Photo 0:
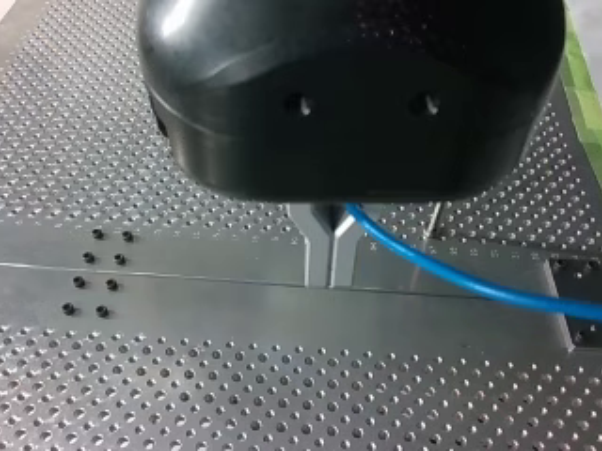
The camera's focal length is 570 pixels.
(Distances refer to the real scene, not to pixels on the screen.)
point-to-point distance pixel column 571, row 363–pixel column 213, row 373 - 31 centimetres
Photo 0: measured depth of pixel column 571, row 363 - 49 centimetres
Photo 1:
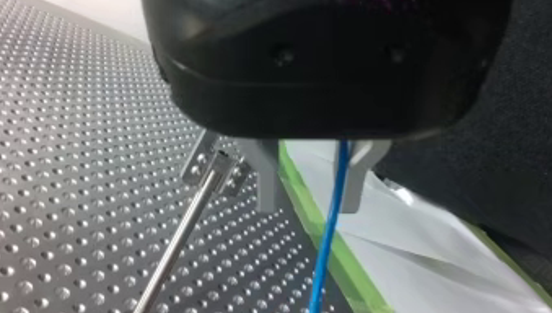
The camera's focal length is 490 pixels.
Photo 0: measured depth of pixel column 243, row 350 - 49 centimetres
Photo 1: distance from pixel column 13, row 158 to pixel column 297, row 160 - 40 centimetres
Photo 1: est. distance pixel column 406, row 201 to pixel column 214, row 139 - 68 centimetres
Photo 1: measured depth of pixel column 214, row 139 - 24 centimetres
